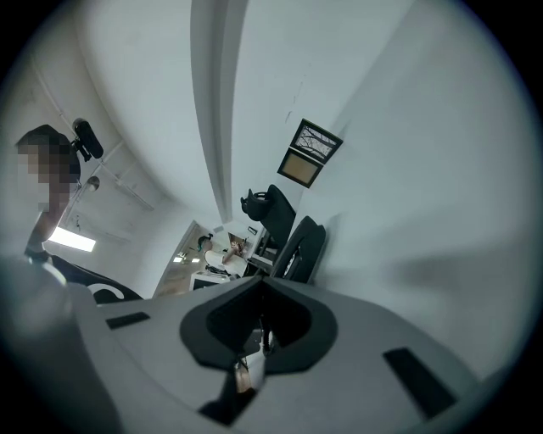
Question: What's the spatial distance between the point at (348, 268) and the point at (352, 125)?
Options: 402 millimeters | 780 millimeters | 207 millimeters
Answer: 402 millimeters

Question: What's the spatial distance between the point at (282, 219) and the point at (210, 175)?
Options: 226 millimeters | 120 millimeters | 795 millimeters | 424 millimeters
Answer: 795 millimeters

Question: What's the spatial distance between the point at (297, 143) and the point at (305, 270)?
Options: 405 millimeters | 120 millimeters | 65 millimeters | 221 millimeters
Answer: 405 millimeters

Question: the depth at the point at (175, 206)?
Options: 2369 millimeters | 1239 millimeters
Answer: 2369 millimeters

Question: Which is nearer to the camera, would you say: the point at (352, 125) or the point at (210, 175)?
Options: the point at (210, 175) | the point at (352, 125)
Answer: the point at (352, 125)

